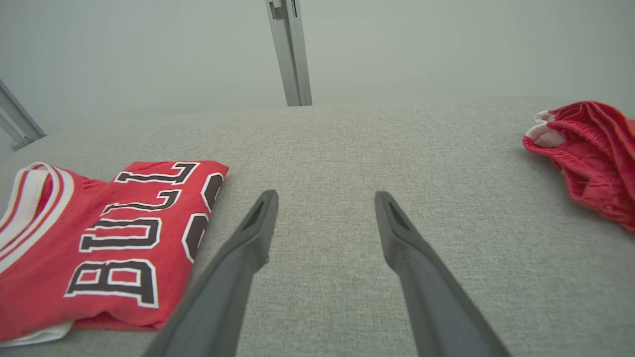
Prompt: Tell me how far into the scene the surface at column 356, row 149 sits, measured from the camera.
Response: About 27.2 cm

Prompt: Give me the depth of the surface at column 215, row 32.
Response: About 62.1 cm

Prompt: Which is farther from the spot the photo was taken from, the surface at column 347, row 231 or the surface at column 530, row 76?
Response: The surface at column 530, row 76

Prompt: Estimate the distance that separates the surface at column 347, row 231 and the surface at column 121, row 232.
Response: About 16.6 cm

